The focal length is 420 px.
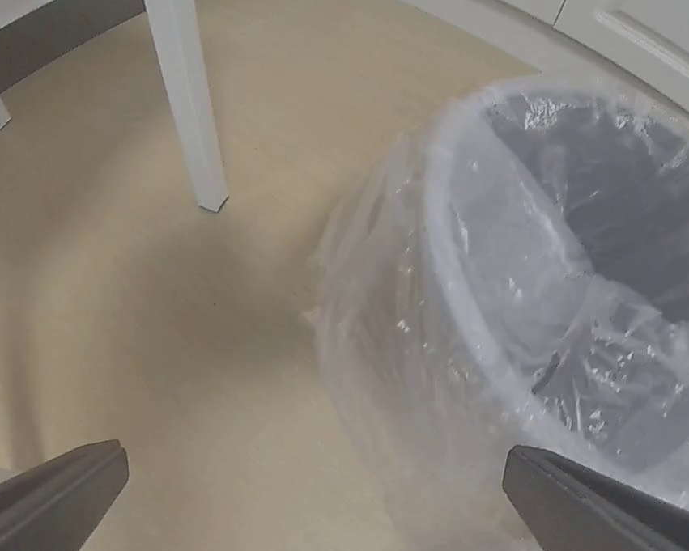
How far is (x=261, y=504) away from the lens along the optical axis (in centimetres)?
30.7

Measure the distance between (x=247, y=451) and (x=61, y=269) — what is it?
0.873 feet

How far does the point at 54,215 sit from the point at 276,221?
10.15 inches

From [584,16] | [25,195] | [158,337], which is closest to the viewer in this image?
[158,337]

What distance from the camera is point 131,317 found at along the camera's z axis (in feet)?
1.198

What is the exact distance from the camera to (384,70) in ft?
1.925

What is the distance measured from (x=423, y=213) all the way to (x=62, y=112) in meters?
0.570

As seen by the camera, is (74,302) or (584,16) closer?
(74,302)

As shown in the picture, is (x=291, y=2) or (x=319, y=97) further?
(x=291, y=2)

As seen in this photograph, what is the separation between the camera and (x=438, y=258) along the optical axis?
5.94 inches

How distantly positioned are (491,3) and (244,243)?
578 mm

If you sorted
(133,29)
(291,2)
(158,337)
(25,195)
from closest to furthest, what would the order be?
(158,337)
(25,195)
(133,29)
(291,2)

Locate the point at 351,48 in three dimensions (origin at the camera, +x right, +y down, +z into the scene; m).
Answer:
(0.016, -0.356, 0.606)

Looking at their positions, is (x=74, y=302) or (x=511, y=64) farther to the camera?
(x=511, y=64)

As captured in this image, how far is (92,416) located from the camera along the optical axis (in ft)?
1.044

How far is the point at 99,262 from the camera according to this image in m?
0.388

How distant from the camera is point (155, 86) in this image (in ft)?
1.711

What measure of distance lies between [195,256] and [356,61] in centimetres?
39.7

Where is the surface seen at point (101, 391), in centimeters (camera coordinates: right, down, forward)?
(-21.3, 10.6, 33.0)

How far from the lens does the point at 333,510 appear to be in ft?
1.023

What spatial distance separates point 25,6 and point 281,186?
0.496 m

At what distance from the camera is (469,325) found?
13.8cm

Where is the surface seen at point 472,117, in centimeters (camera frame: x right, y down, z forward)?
(6.2, -7.5, 18.9)
